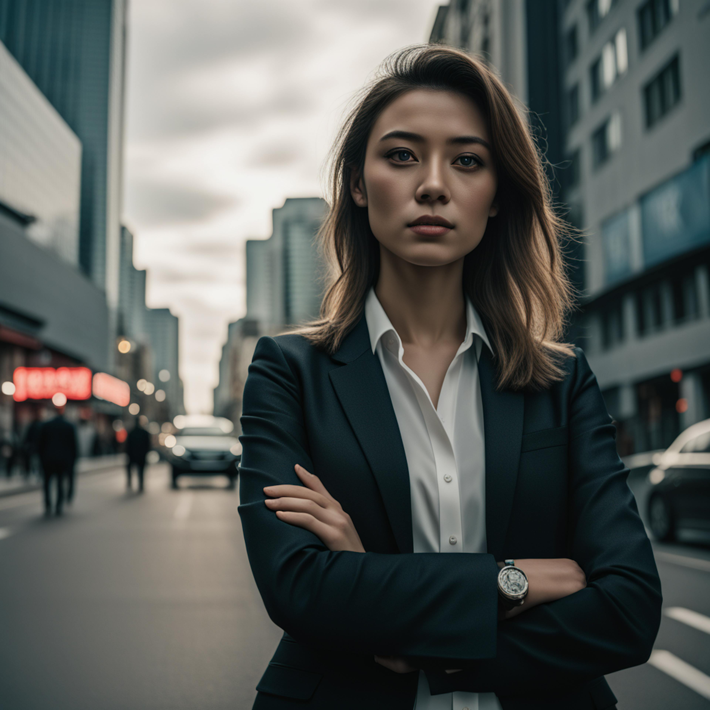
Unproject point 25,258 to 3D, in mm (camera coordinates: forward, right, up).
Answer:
(56312, -22855, 6690)

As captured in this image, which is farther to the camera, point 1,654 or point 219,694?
point 1,654

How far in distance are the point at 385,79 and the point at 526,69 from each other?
5064 mm

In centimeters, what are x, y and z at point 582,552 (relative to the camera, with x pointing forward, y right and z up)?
(189, 53, -46)

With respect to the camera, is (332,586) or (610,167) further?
(610,167)

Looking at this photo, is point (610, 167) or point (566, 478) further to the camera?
point (610, 167)

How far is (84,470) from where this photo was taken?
36312mm

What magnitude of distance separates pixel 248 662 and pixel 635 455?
1049 inches

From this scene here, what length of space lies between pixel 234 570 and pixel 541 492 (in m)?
7.55

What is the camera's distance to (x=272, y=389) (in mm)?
1959

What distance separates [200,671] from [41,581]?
366 cm

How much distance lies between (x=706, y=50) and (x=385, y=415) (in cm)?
2739

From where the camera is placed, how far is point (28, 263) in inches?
2242

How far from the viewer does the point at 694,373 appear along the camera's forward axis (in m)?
26.9

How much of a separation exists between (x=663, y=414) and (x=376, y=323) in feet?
102

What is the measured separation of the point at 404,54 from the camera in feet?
6.75

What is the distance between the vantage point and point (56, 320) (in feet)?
212

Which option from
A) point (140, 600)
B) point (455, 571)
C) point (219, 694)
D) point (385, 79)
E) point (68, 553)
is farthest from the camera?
point (68, 553)

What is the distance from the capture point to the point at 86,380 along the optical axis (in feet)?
213

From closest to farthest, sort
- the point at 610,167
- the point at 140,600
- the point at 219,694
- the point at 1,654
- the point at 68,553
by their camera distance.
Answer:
1. the point at 219,694
2. the point at 1,654
3. the point at 140,600
4. the point at 68,553
5. the point at 610,167

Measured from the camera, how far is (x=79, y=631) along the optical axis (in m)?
5.97

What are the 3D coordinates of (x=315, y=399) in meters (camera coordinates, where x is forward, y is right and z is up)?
(1.95, -0.09, -0.11)

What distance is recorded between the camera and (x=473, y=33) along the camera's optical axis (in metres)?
49.6
